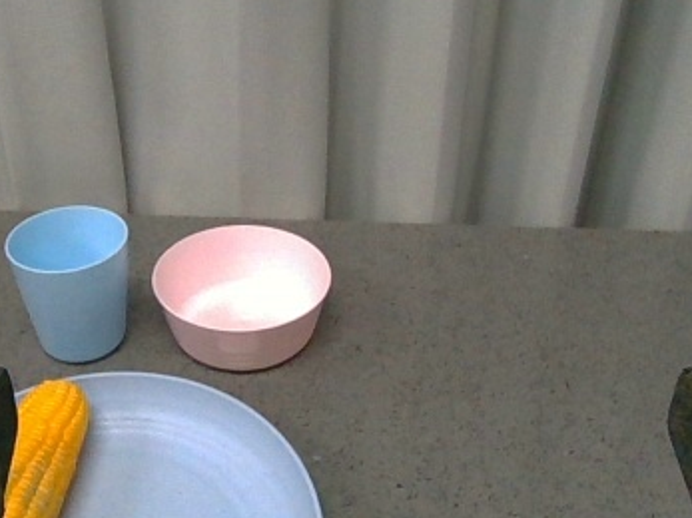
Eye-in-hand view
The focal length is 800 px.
Query: tcp to the corn at x=32, y=511 along the approach axis, how far
Roughly is fine.
Result: About 7 inches
Query: Which way is the corn at x=32, y=511 from the fingertips, left or right, and how far? Roughly is fine.
Result: Left 5 inches
Query: vertical distance from gripper axis to the corn at x=32, y=511 (end-effector frame)? Roughly is fine.
Result: Down 10 inches
